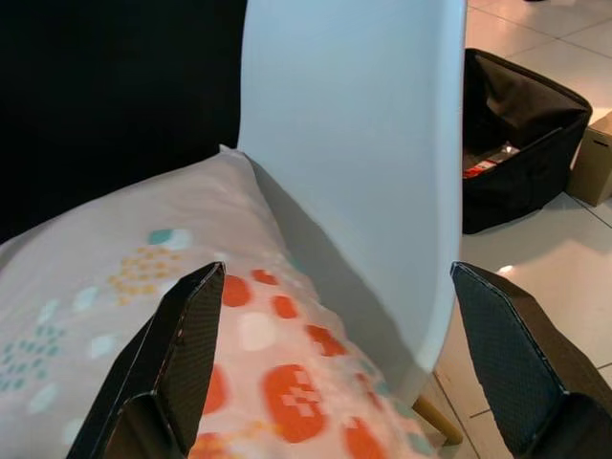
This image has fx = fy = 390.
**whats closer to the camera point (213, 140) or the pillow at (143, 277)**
The pillow at (143, 277)

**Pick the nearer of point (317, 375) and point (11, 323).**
Point (317, 375)

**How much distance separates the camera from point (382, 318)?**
35.7 cm

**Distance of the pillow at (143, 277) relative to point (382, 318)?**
20.9 cm

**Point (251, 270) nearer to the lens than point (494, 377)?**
No

